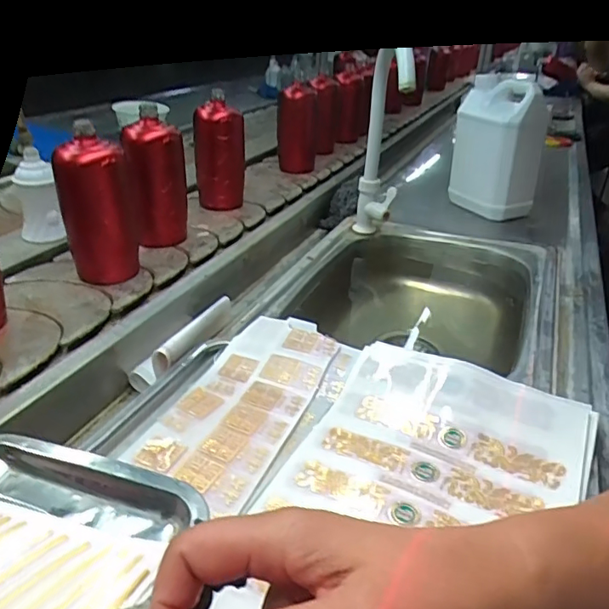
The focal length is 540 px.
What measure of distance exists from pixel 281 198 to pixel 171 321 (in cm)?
39.5

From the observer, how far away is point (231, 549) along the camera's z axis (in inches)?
7.77

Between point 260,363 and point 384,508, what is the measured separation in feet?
0.68

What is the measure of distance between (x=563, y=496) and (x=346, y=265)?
576 millimetres

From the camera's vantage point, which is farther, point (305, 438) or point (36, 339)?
point (36, 339)

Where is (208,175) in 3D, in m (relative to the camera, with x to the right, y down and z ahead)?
(-0.162, -0.219, 0.922)

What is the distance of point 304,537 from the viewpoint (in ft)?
0.64

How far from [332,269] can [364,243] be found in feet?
0.27

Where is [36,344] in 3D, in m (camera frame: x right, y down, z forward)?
(-0.274, 0.041, 0.557)

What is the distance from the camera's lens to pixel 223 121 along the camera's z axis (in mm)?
876

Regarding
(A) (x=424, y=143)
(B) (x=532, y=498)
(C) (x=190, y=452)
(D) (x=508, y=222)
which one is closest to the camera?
(B) (x=532, y=498)

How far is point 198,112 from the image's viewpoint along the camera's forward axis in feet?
2.96

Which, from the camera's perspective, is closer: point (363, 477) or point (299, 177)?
point (363, 477)

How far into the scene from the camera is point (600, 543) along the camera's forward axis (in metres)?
0.22

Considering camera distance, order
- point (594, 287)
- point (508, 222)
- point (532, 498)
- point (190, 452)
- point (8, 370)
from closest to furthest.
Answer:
point (532, 498) < point (190, 452) < point (8, 370) < point (594, 287) < point (508, 222)

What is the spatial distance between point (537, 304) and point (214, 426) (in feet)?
1.48

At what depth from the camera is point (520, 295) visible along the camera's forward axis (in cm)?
86.7

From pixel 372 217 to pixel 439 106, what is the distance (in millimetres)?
1259

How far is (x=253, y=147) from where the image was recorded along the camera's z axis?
1938 millimetres

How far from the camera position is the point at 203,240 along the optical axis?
2.707 ft

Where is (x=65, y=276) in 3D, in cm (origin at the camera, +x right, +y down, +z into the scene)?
(-30.2, -3.5, 68.8)

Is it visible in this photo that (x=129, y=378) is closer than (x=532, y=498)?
No

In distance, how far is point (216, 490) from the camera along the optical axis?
16.28 inches
